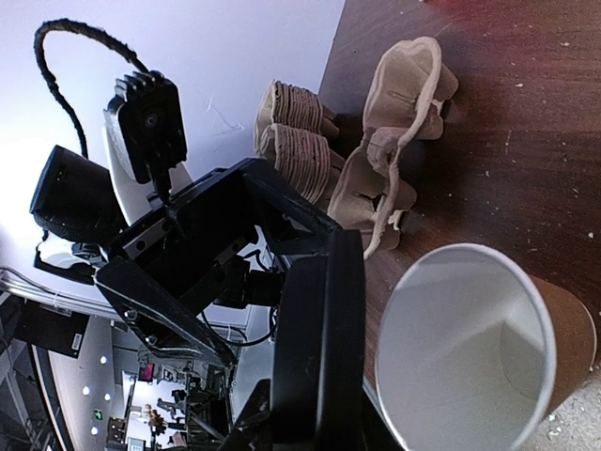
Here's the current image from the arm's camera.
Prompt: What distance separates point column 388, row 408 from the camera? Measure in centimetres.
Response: I'd estimate 12.1 centimetres.

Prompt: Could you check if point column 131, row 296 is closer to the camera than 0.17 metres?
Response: Yes.

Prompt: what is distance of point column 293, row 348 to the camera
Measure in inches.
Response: Depth: 2.8 inches.

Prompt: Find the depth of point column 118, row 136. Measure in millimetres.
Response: That's 131 millimetres.

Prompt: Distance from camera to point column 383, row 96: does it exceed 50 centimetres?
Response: No.

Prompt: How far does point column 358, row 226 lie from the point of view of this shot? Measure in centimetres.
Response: 32.9 centimetres or so.

